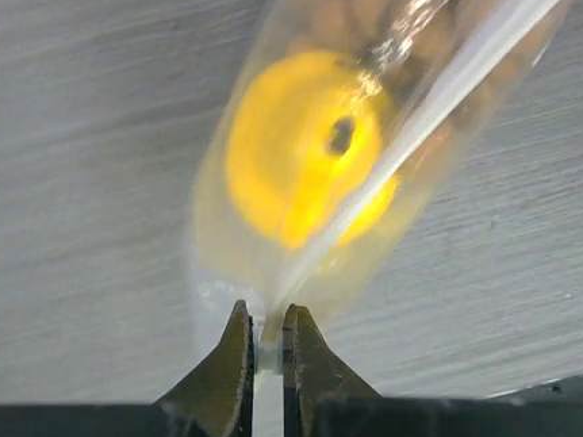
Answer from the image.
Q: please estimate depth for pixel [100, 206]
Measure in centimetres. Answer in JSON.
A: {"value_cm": 31.6}
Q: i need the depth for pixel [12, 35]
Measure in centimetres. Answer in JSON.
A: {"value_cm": 30.1}
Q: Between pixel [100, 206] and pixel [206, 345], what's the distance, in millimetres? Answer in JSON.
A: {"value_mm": 107}
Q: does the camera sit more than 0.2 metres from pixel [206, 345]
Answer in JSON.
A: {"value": true}
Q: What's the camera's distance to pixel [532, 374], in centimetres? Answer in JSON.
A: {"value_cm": 35.3}
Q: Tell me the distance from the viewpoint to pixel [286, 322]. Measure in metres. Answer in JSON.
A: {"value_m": 0.133}
